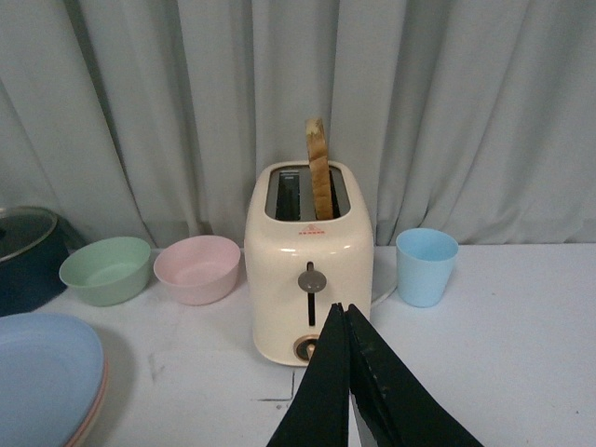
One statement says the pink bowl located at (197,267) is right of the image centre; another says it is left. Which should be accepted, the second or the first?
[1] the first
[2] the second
2
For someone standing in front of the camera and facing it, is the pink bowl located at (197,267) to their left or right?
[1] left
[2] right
2
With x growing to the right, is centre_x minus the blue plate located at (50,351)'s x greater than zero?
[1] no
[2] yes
2
